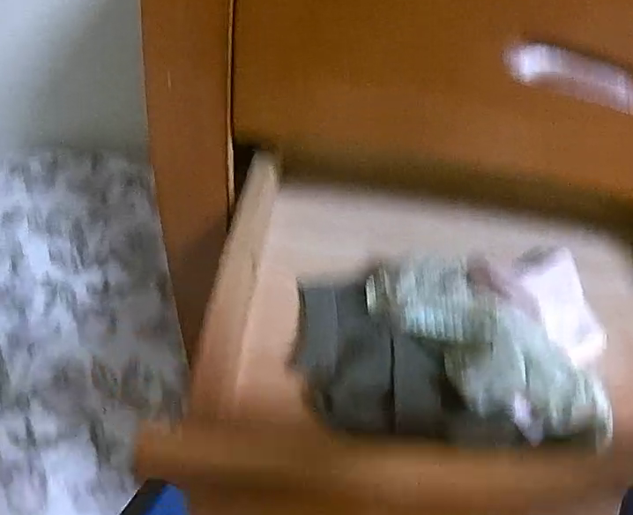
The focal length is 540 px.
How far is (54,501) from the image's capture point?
0.392 meters

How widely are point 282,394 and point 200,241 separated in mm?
117

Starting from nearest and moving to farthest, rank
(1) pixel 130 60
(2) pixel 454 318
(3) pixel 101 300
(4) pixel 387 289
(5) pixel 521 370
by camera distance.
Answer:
(5) pixel 521 370 → (2) pixel 454 318 → (4) pixel 387 289 → (3) pixel 101 300 → (1) pixel 130 60

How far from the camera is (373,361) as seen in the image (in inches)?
11.04

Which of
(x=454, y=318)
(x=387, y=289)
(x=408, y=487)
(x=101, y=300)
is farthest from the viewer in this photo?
(x=101, y=300)

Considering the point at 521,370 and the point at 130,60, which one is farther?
the point at 130,60

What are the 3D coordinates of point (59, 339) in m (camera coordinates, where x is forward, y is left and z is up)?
(0.509, 0.267, -0.074)

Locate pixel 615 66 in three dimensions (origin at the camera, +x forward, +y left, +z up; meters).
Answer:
(0.241, -0.151, 0.107)

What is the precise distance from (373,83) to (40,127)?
647 mm

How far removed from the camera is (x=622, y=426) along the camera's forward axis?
0.951 ft

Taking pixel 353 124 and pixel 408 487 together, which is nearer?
pixel 408 487

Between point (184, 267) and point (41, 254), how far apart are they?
331 mm

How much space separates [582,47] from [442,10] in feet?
0.243

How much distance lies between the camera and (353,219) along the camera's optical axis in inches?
15.81

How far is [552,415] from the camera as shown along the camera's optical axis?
0.797ft

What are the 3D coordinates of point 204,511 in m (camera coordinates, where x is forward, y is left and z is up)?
(0.188, 0.046, -0.095)

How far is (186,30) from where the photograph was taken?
25.0 cm

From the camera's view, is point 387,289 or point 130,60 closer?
point 387,289

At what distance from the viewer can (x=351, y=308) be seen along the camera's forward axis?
0.326 m

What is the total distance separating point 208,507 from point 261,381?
0.116 metres

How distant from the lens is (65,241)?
1.994ft

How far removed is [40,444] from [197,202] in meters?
0.285

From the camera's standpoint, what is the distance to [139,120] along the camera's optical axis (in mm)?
713
